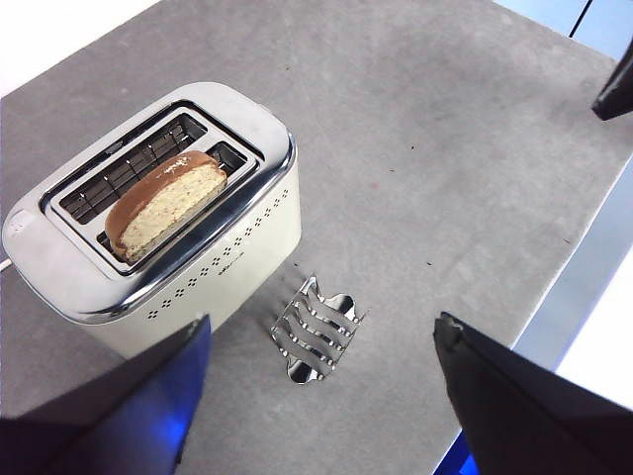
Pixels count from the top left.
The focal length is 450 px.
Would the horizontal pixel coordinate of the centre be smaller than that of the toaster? no
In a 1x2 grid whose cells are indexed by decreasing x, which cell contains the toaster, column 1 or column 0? column 1
